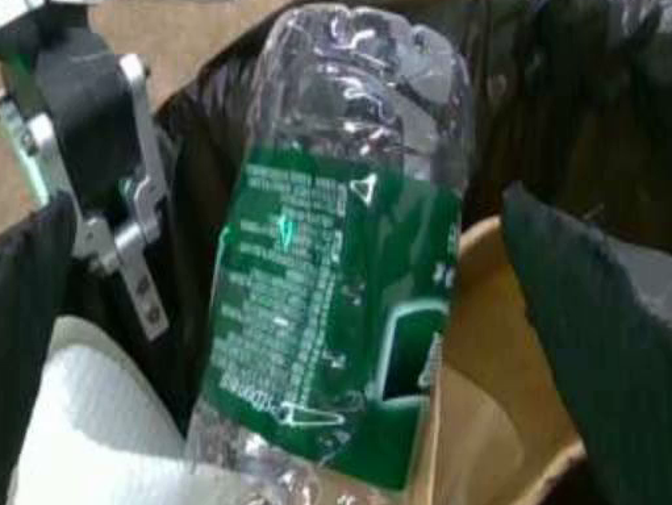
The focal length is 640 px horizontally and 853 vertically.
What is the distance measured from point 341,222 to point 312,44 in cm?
3.4

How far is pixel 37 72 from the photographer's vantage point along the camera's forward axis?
0.621ft

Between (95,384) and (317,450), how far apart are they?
73mm

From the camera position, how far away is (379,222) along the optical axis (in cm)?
14.9

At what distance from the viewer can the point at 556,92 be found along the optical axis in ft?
0.604

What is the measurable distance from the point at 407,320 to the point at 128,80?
108 millimetres

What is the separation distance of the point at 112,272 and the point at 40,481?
0.087 meters

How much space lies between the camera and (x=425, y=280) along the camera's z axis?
15.2 cm

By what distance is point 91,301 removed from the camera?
23.2cm

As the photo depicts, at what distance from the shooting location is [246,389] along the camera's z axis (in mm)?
158

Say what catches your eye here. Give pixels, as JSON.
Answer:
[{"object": "brown paper bag", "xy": [476, 418]}]

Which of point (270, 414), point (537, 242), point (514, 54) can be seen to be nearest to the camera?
point (537, 242)

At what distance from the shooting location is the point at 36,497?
5.78 inches

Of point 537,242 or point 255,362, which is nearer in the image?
point 537,242

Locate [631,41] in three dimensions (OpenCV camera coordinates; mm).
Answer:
(70, -38, 165)

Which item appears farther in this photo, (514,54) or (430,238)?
(514,54)

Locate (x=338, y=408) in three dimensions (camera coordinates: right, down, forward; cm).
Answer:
(0.0, 2.7, 15.2)

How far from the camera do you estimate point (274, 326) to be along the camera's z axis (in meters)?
0.156
